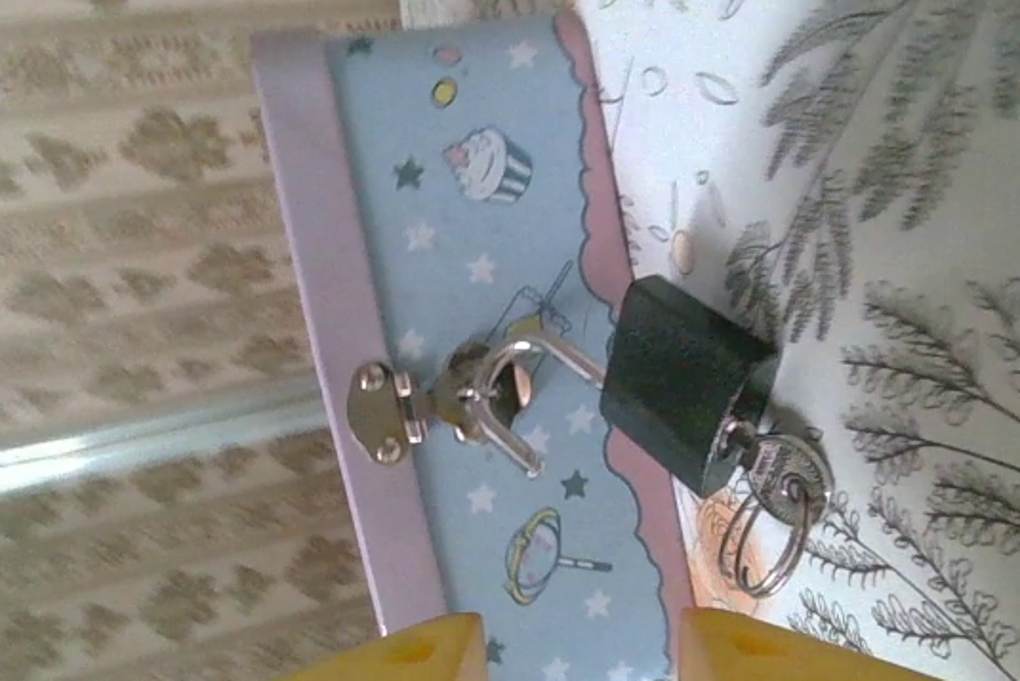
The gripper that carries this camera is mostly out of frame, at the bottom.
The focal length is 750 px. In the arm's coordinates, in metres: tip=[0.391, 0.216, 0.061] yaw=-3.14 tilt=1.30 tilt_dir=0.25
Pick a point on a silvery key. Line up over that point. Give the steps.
Silvery key: pixel (778, 477)
Spot straight below the gripper: (902, 556)
Gap right in the picture ≈ -0.025 m
Gap up in the picture ≈ -0.009 m (measured in the arm's xy plane; from this camera angle, the point appears above the landing spot)
Picture right, in the arm's axes = (cos(yaw), sin(yaw)) = (cos(-3.14), sin(-3.14)) = (-1.000, -0.002)
Picture up, in the arm's axes = (-sin(yaw), cos(yaw)) = (0.002, -1.000)
Move = gap right * picture right + gap up * picture up = -0.025 * (-1.000, -0.002) + (-0.009) * (0.002, -1.000) = (0.025, 0.009) m
Goal = tip + move = (0.391, 0.216) + (0.025, 0.009) = (0.416, 0.225) m
Distance to move = sqrt(0.025^2 + 0.009^2) = 0.027 m
Already lined up (within 0.02 m)? 0.027 >= 0.02, so no
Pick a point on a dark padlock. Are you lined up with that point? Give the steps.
Dark padlock: pixel (679, 382)
Spot straight below the gripper: (902, 556)
Gap right in the picture ≈ -0.040 m
Gap up in the picture ≈ 0.003 m
Picture right, in the arm's axes = (cos(yaw), sin(yaw)) = (cos(-3.14), sin(-3.14)) = (-1.000, -0.002)
Picture up, in the arm's axes = (-sin(yaw), cos(yaw)) = (0.002, -1.000)
Move = gap right * picture right + gap up * picture up = -0.040 * (-1.000, -0.002) + 0.003 * (0.002, -1.000) = (0.040, -0.003) m
Goal = tip + move = (0.391, 0.216) + (0.040, -0.003) = (0.431, 0.213) m
Distance to move = sqrt(0.040^2 + (-0.003)^2) = 0.040 m
Lined up (within 0.02 m)? 0.040 >= 0.02, so no
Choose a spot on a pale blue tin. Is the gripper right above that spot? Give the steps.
Pale blue tin: pixel (473, 252)
Spot straight below the gripper: (902, 556)
Gap right in the picture ≈ -0.097 m
Gap up in the picture ≈ 0.001 m
Picture right, in the arm's axes = (cos(yaw), sin(yaw)) = (cos(-3.14), sin(-3.14)) = (-1.000, -0.002)
Picture up, in the arm's axes = (-sin(yaw), cos(yaw)) = (0.002, -1.000)
Move = gap right * picture right + gap up * picture up = -0.097 * (-1.000, -0.002) + 0.001 * (0.002, -1.000) = (0.097, -0.001) m
Goal = tip + move = (0.391, 0.216) + (0.097, -0.001) = (0.488, 0.215) m
Distance to move = sqrt(0.097^2 + (-0.001)^2) = 0.097 m
Lined up (within 0.02 m)? 0.097 >= 0.02, so no
